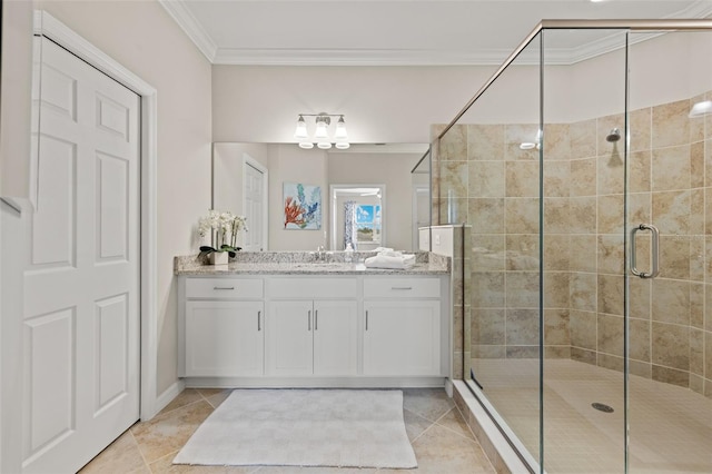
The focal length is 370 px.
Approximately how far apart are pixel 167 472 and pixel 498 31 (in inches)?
133

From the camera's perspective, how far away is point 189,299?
2.53 metres

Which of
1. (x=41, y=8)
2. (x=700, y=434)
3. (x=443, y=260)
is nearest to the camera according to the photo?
(x=41, y=8)

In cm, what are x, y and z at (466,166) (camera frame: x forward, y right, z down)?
(243, 73, -47)

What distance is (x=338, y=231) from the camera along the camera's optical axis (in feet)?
10.1

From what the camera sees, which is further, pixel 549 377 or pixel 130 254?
pixel 130 254

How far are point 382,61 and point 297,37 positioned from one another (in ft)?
2.27

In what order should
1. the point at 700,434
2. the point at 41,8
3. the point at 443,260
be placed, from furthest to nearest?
the point at 443,260, the point at 700,434, the point at 41,8

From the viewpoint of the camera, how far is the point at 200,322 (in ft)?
8.29

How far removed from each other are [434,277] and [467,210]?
53cm

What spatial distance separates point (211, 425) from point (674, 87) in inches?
120

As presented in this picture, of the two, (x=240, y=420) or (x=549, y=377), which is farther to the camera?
(x=240, y=420)

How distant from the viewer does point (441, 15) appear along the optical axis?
2.49m

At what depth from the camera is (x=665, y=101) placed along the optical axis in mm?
1852

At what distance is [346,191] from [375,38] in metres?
1.18

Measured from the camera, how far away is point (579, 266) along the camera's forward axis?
1.82 metres

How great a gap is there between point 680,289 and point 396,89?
2300mm

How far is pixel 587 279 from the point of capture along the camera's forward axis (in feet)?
6.23

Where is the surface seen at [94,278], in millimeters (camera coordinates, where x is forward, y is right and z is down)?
(1768, -1261, 201)

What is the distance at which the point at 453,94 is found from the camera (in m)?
3.01

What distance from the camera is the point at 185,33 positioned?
2.54 m

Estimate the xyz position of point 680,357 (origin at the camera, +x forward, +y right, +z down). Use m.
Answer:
(1.90, 1.68, 0.62)
